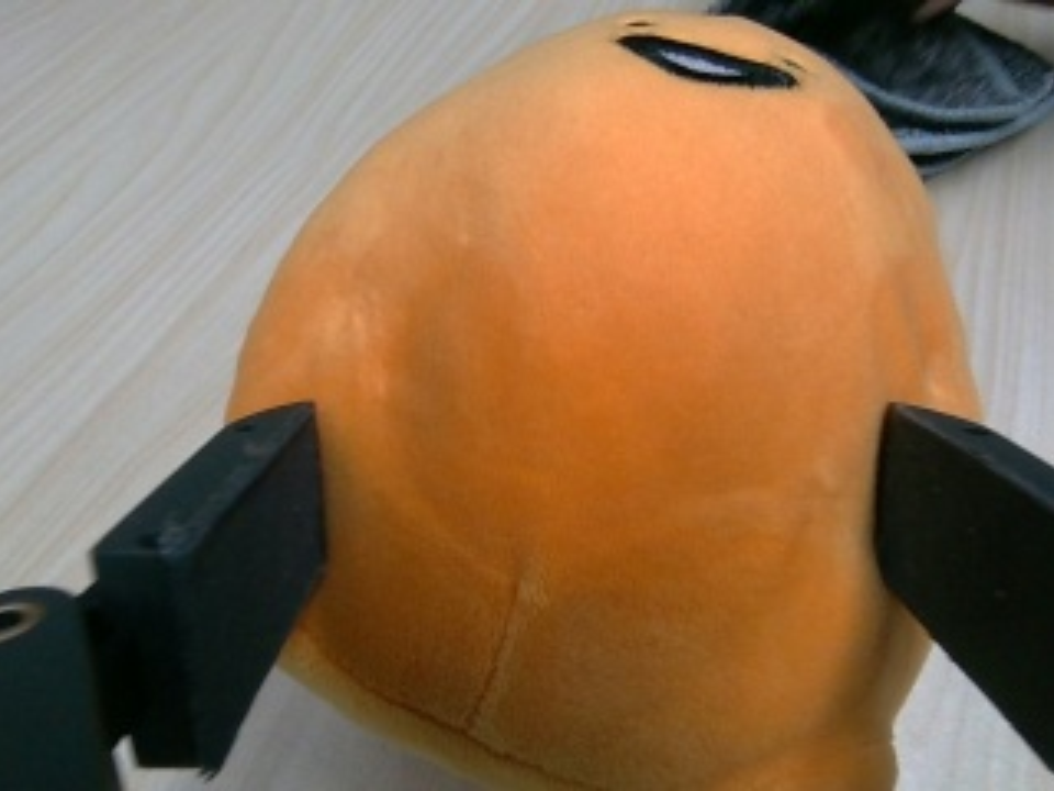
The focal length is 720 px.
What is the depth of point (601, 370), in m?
0.082
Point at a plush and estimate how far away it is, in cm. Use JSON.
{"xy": [607, 311], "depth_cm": 8.2}
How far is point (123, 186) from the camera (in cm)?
26.6
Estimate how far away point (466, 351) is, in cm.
8.5
